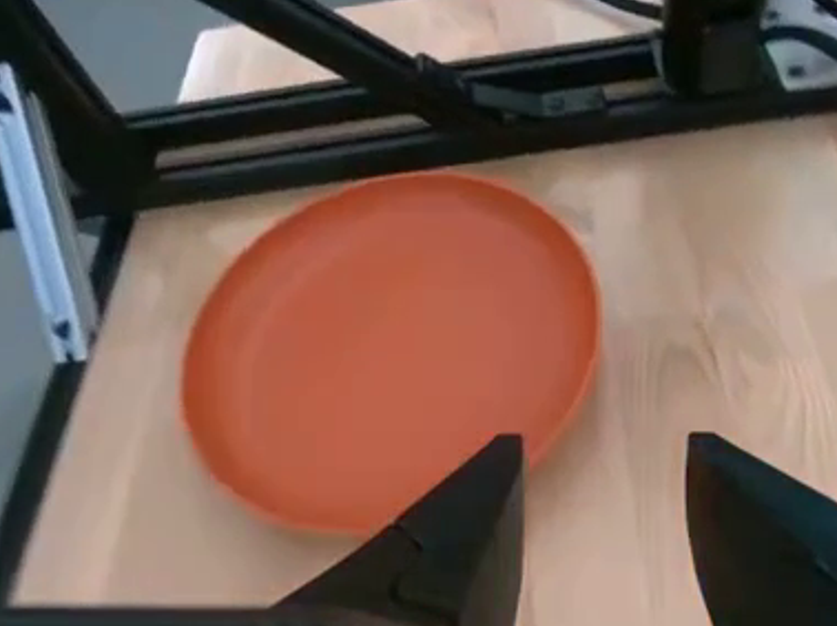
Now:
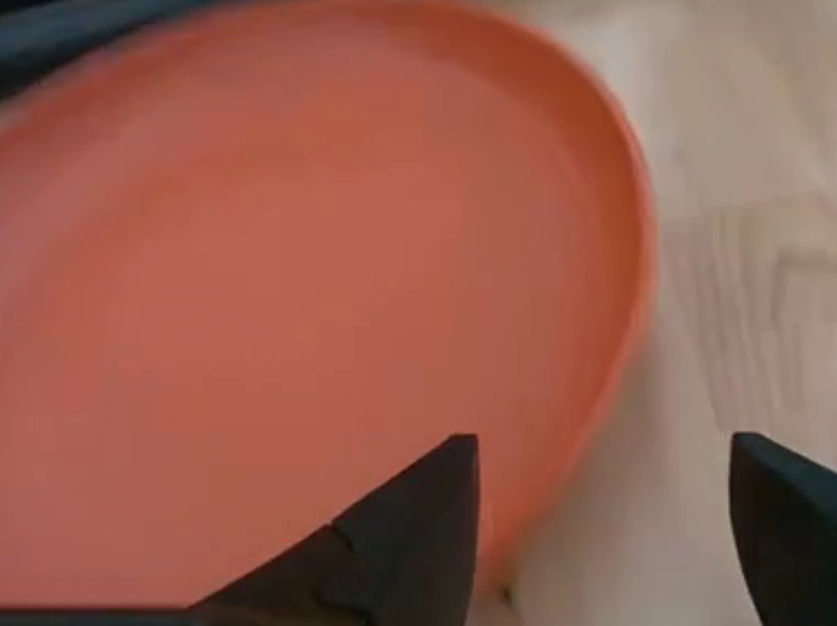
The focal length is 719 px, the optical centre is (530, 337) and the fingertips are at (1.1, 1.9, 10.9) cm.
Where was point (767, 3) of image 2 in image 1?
[682, 188]
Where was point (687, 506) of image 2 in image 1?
[616, 497]
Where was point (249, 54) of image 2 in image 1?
[399, 200]
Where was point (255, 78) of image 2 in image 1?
[402, 214]
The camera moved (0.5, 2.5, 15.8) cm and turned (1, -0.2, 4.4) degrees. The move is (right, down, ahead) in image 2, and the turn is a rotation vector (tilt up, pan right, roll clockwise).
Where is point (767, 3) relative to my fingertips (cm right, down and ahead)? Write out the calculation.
In image 1: (682, 188)
Lens distortion: small
With the camera's turn undone = (682, 188) rotated by (-1, 0.2, -4.4) degrees = (673, 190)
Shift in y = 190 - 3 = 187 px
Pixels from centre = 190 - 337 = -147 px
Depth = (focal length * move down - pixels from centre * move ahead) / shift = (719 * 2.5 - (-147) * 15.8) / 187 = (1797.5 - (-2322.6)) / 187 = 4120.1 / 187 = 22.0 cm
Right of the camera ≈ 7.3 cm
Down from the camera ≈ -10.4 cm
From the fingertips = (right, down, depth) - fingertips = (7.3, -10.4, 22.0) - (1.1, 1.9, 10.9) = (6.2, -12.3, 11.1) cm
Between the fingers? no
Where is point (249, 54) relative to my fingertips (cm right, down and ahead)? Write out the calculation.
In image 1: (399, 200)
Lens distortion: small
With the camera's turn undone = (399, 200) rotated by (-1, 0.2, -4.4) degrees = (392, 223)
Shift in y = 223 - 54 = 169 px
Pixels from centre = 223 - 337 = -114 px
Depth = (focal length * move down - pixels from centre * move ahead) / shift = (719 * 2.5 - (-114) * 15.8) / 169 = (1797.5 - (-1801.2)) / 169 = 3598.7 / 169 = 21.3 cm
Right of the camera = (x - centre x) * depth / focal length = (249 - 530) * 21.3 / 719 = -8.3 cm
Down from the camera = (y - centre y) * depth / focal length = (54 - 337) * 21.3 / 719 = -8.4 cm
From the fingertips = (right, down, depth) - fingertips = (-8.3, -8.4, 21.3) - (1.1, 1.9, 10.9) = (-9.4, -10.3, 10.4) cm
Between the fingers? no
